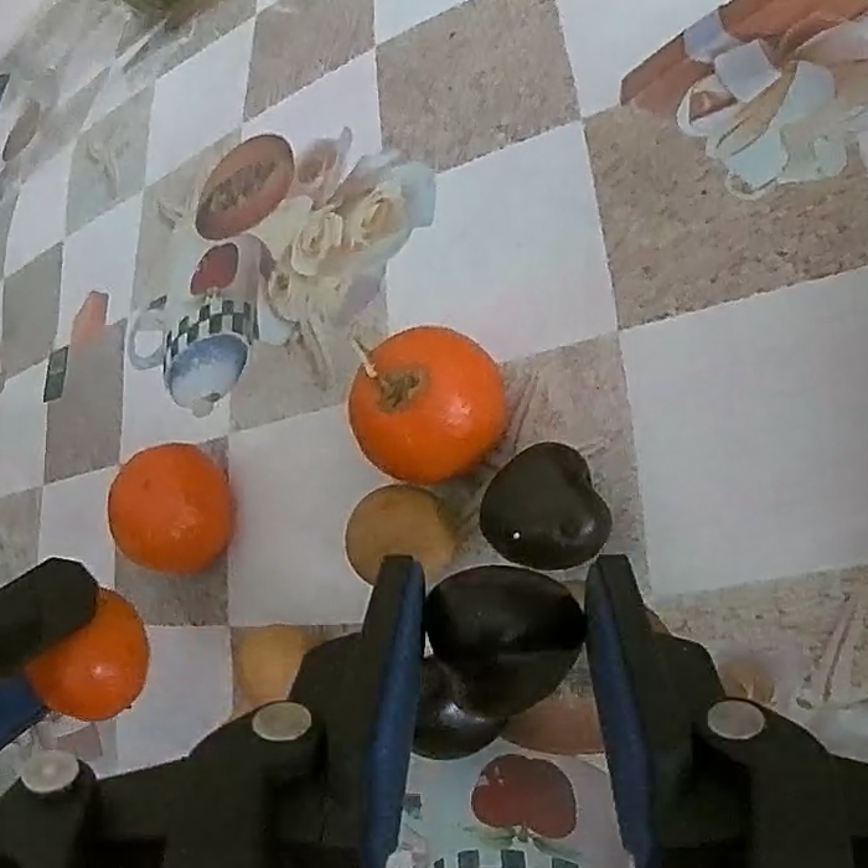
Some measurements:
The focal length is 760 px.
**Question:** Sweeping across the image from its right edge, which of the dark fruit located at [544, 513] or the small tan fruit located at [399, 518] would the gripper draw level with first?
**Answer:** the dark fruit

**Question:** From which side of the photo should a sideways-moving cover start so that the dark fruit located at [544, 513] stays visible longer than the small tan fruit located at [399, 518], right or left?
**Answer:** left

